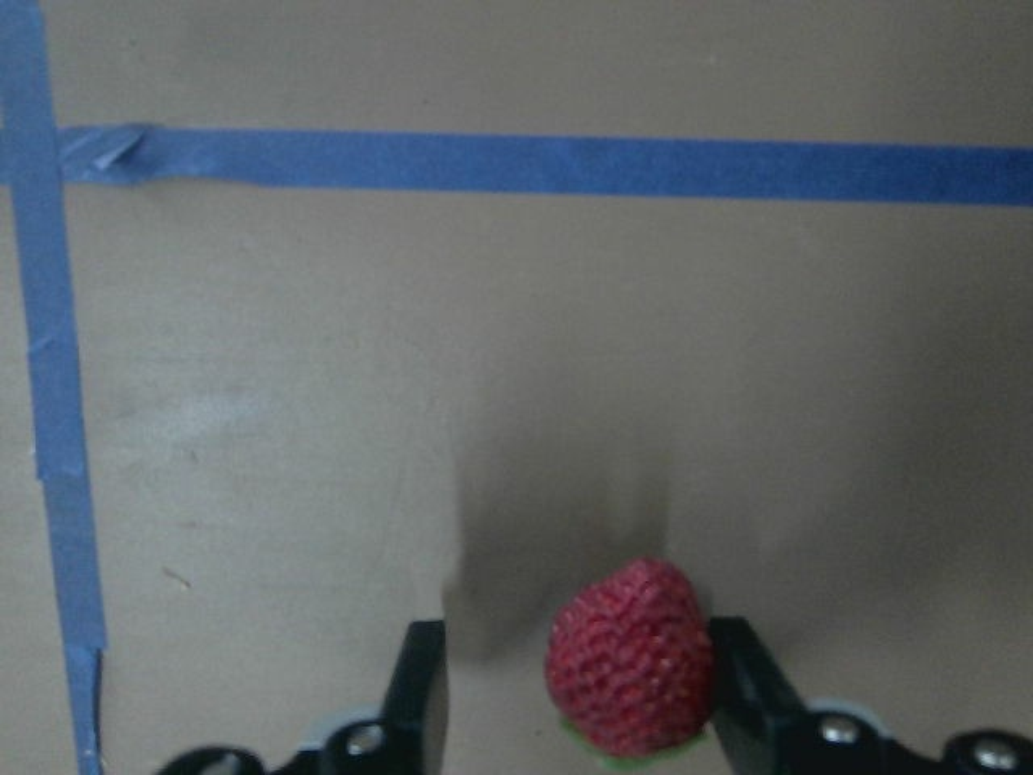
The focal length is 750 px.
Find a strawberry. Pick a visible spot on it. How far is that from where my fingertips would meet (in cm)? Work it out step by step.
Where the fingertips would meet: at (575, 660), depth ≈ 16.0 cm
Strawberry: at (630, 661), depth ≈ 13.2 cm
Forward = object depth − fingertip depth = 13.2 − 16.0 = -2.8 cm
Right of the fingertips ≈ 0.7 cm
Down from the fingertips ≈ -1.0 cm
Straight-line distance = √(forward² + right² + down²) = √((-2.8)² + 0.7² + (-1.0)²) = 3.1 cm
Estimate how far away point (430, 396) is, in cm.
14.7
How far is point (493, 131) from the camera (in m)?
0.14
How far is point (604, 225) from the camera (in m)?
0.14
